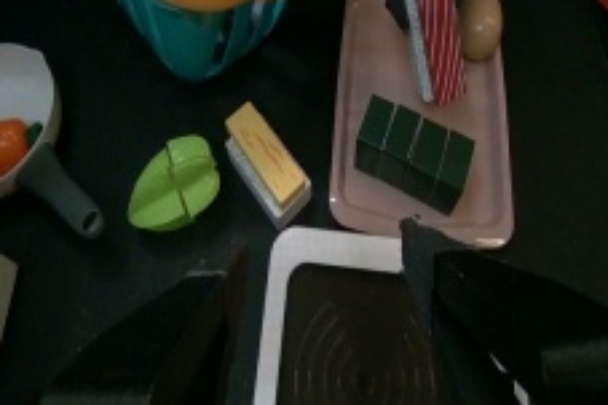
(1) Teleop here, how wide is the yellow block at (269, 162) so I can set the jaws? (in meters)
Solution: Approximately 0.037 meters.
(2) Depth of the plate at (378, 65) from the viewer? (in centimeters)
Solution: 38.6 centimeters.
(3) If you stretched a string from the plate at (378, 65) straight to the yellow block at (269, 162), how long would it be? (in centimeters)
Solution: Somewhere around 13.4 centimeters.
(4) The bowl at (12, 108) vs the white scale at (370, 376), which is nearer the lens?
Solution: Looks like the white scale.
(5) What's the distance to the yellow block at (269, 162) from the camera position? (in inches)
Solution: Approximately 12.5 inches.
